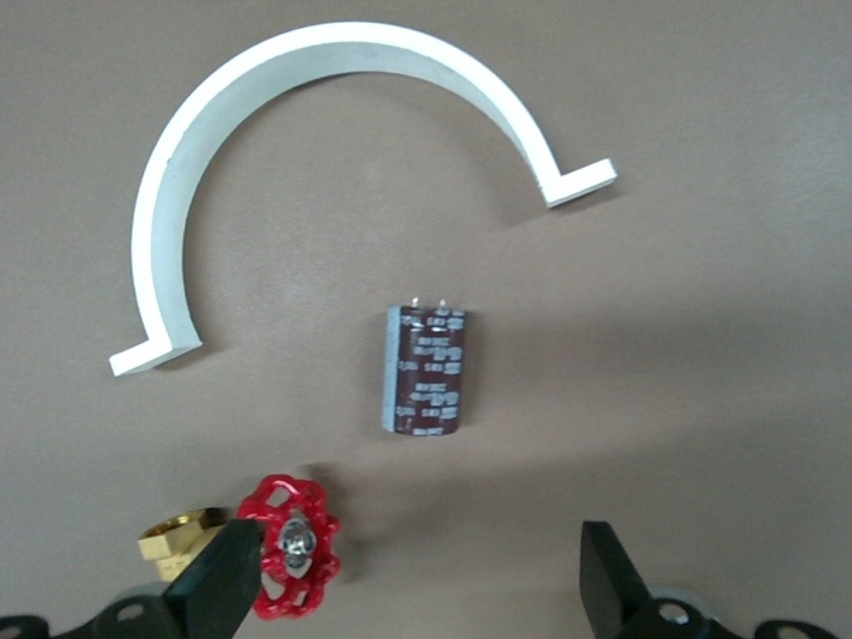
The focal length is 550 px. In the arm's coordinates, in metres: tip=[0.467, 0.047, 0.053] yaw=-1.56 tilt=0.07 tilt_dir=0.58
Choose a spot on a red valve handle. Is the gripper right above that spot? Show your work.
Red valve handle: pixel (303, 493)
Spot straight below the gripper: (435, 490)
Error right in the picture ≈ -0.048 m
Error up in the picture ≈ 0.006 m
Picture right, in the arm's axes = (cos(yaw), sin(yaw)) = (cos(-1.56), sin(-1.56)) = (0.011, -1.000)
Picture up, in the arm's axes = (-sin(yaw), cos(yaw)) = (1.000, 0.011)
Move = error right × picture right + error up × picture up = -0.048 × (0.011, -1.000) + 0.006 × (1.000, 0.011) = (0.005, 0.048) m
New position = tip + move = (0.467, 0.047) + (0.005, 0.048) = (0.472, 0.095) m
Length of the move = √(0.005² + 0.048²) = 0.048 m
Lined up (within 0.02 m)? 0.048 ≥ 0.02, so no
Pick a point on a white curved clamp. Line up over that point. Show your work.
White curved clamp: pixel (291, 59)
Spot straight below the gripper: (435, 490)
Error right in the picture ≈ -0.046 m
Error up in the picture ≈ 0.166 m
Picture right, in the arm's axes = (cos(yaw), sin(yaw)) = (cos(-1.56), sin(-1.56)) = (0.011, -1.000)
Picture up, in the arm's axes = (-sin(yaw), cos(yaw)) = (1.000, 0.011)
Move = error right × picture right + error up × picture up = -0.046 × (0.011, -1.000) + 0.166 × (1.000, 0.011) = (0.165, 0.048) m
New position = tip + move = (0.467, 0.047) + (0.165, 0.048) = (0.632, 0.095) m
Length of the move = √(0.165² + 0.048²) = 0.172 m
Lined up already (within 0.02 m)? 0.172 ≥ 0.02, so no
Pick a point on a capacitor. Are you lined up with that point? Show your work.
Capacitor: pixel (423, 353)
Spot straight below the gripper: (435, 490)
Error right in the picture ≈ 0.000 m
Error up in the picture ≈ 0.058 m
Picture right, in the arm's axes = (cos(yaw), sin(yaw)) = (cos(-1.56), sin(-1.56)) = (0.011, -1.000)
Picture up, in the arm's axes = (-sin(yaw), cos(yaw)) = (1.000, 0.011)
Move = error right × picture right + error up × picture up = 0.000 × (0.011, -1.000) + 0.058 × (1.000, 0.011) = (0.058, 0.001) m
New position = tip + move = (0.467, 0.047) + (0.058, 0.001) = (0.525, 0.048) m
Length of the move = √(0.058² + 0.001²) = 0.058 m
Lined up (within 0.02 m)? 0.058 ≥ 0.02, so no
